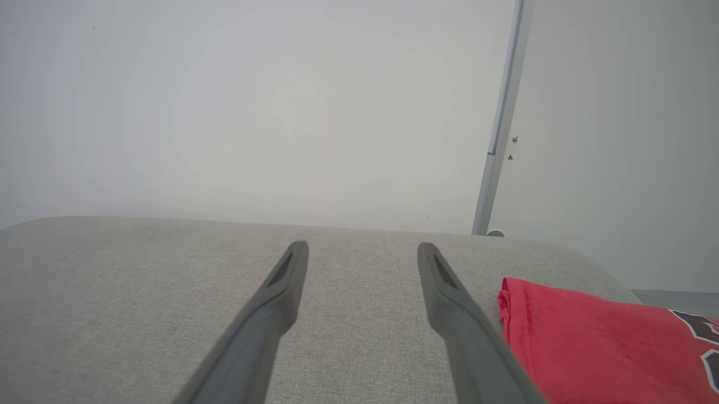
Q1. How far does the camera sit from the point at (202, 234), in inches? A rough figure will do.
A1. 17 in.

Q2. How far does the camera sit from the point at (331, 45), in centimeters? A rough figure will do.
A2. I'd estimate 50 cm.

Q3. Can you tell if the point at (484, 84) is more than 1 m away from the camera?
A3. No

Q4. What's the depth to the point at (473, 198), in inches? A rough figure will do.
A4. 24 in.

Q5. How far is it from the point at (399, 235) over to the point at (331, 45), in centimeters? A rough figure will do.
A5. Roughly 36 cm in a straight line.

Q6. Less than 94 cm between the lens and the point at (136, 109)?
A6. Yes

